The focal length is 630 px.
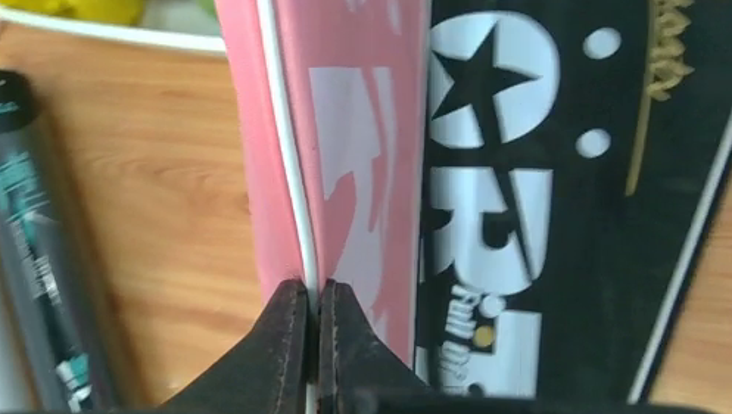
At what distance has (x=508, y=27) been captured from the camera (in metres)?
0.421

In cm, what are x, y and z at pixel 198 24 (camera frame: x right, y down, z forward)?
(-13.4, -14.5, 49.4)

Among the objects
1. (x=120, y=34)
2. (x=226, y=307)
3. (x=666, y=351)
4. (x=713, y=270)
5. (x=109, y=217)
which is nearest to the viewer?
(x=666, y=351)

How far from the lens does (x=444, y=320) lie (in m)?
0.404

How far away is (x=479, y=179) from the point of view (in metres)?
0.413

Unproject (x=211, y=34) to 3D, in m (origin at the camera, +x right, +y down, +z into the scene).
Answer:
(-0.121, -0.134, 0.484)

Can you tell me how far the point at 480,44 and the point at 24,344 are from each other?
39.2cm

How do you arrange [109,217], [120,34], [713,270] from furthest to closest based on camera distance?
[109,217] > [120,34] > [713,270]

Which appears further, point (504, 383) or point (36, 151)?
point (36, 151)

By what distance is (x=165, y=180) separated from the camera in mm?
506

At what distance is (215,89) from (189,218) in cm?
10.8

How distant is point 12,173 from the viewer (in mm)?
471

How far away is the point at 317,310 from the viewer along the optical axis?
0.122 meters

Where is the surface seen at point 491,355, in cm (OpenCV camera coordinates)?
(7.5, 9.0, 38.8)

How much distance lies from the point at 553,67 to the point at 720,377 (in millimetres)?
213

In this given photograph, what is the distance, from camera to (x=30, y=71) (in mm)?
560

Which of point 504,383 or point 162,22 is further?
point 162,22

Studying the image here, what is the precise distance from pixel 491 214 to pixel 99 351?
11.53 inches

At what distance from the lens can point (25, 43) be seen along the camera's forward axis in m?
0.567

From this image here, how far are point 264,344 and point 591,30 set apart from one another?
367 millimetres

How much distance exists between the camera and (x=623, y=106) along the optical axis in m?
0.395

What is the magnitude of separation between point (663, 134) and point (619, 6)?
84 millimetres
